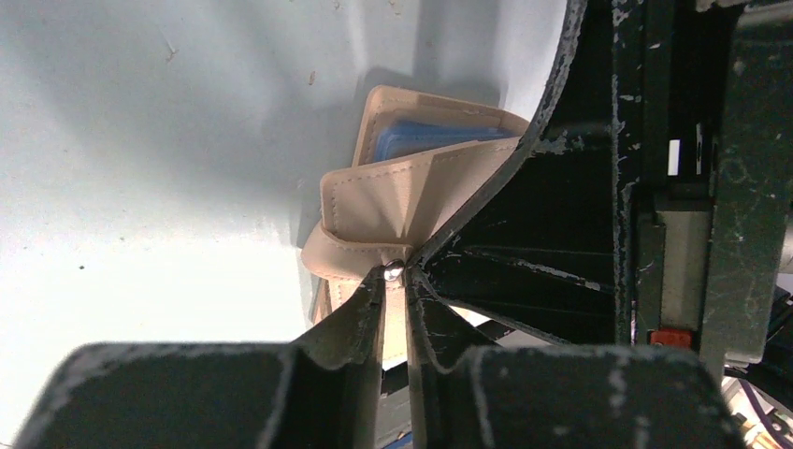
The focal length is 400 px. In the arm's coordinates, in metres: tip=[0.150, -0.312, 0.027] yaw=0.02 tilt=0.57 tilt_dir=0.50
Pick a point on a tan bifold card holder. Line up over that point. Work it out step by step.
Tan bifold card holder: at (392, 198)
Going straight down, the gripper lands at: (370, 245)
Error right in the image ≈ 0.004 m
Error up in the image ≈ 0.029 m
Image right, in the arm's axes = (cos(yaw), sin(yaw)) = (cos(0.02), sin(0.02)) = (1.000, 0.020)
Image up, in the arm's axes = (-sin(yaw), cos(yaw)) = (-0.020, 1.000)
Move = error right · image right + error up · image up = 0.004 · (1.000, 0.020) + 0.029 · (-0.020, 1.000) = (0.003, 0.029) m
Target = tip + move = (0.150, -0.312) + (0.003, 0.029) = (0.153, -0.283) m
Distance to move = √(0.003² + 0.029²) = 0.029 m
Lined up to begin with (within 0.02 m)? 0.029 ≥ 0.02, so no
